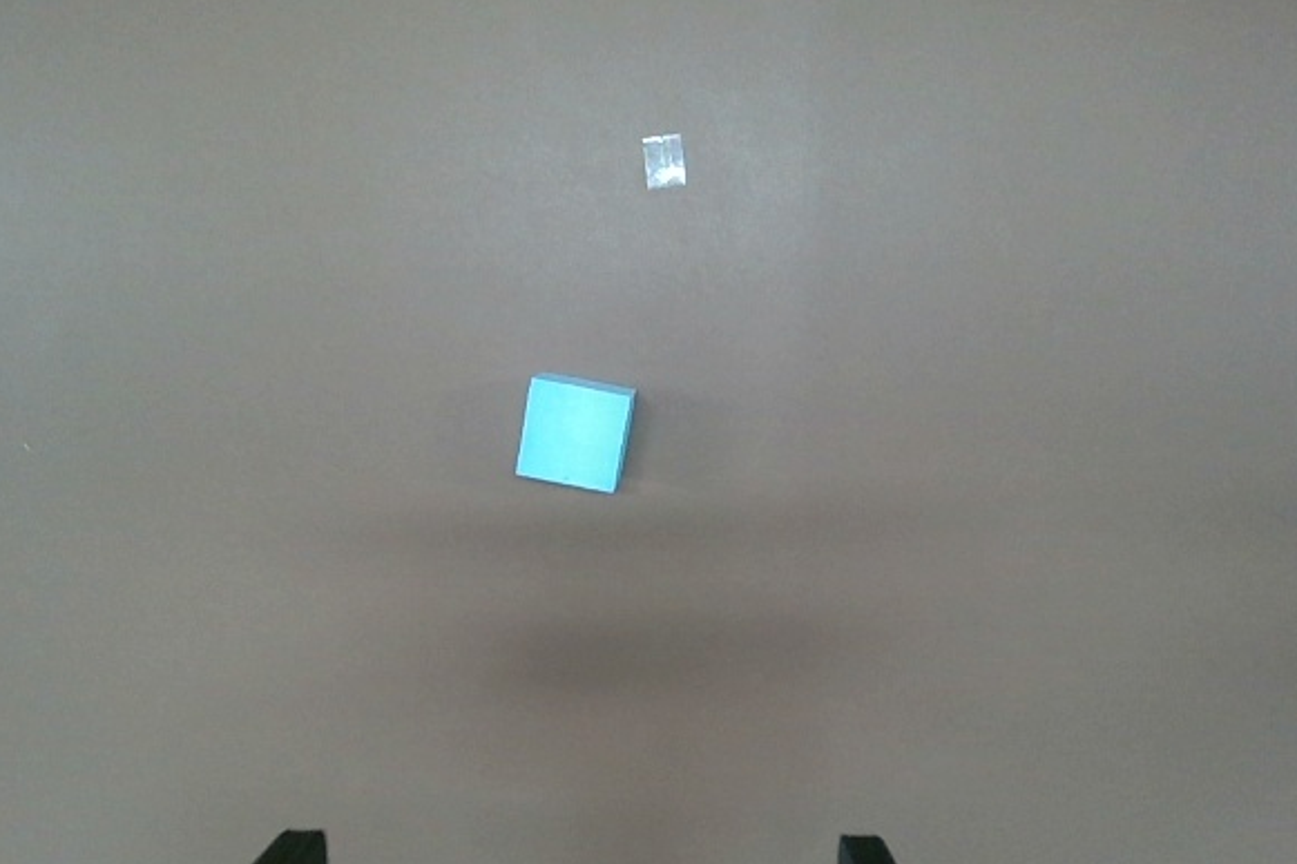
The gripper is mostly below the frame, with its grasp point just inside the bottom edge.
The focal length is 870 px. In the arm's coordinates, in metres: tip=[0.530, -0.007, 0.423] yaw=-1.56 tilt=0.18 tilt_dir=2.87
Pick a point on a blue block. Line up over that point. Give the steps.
Blue block: at (577, 420)
Spot straight below the gripper: (656, 452)
Offset right in the picture ≈ -0.046 m
Offset up in the picture ≈ 0.030 m
Picture right, in the arm's axes = (cos(yaw), sin(yaw)) = (cos(-1.56), sin(-1.56)) = (0.011, -1.000)
Picture up, in the arm's axes = (-sin(yaw), cos(yaw)) = (1.000, 0.011)
Move = offset right × picture right + offset up × picture up = -0.046 × (0.011, -1.000) + 0.030 × (1.000, 0.011) = (0.029, 0.046) m
Target = tip + move = (0.530, -0.007) + (0.029, 0.046) = (0.559, 0.039) m
Distance to move = √(0.029² + 0.046²) = 0.054 m
Lined up to begin with (within 0.02 m)? 0.054 ≥ 0.02, so no
